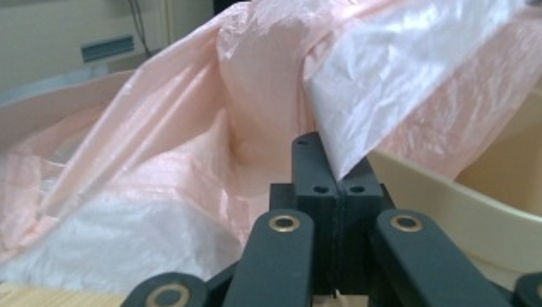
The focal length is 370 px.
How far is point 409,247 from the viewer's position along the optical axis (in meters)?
0.064

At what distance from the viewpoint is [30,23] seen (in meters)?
1.231

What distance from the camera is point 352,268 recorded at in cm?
8.4

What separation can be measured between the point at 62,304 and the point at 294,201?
1.309 feet

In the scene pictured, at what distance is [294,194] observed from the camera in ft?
0.279

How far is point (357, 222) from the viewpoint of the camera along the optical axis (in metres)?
0.082

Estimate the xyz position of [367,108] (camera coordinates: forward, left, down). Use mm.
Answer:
(93, -25, -11)

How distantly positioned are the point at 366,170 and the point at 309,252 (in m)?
0.035

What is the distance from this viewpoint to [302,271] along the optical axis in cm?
5.9

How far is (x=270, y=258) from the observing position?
0.063m

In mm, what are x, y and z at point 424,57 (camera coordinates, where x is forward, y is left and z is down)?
(95, -40, -25)

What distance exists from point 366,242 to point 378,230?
0.012 m

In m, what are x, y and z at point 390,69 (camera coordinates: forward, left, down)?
(0.094, -0.031, -0.022)

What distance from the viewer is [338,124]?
0.093 meters

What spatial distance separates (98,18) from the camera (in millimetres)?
1391

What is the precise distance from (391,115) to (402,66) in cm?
1.4

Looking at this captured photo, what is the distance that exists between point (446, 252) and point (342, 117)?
0.042 meters
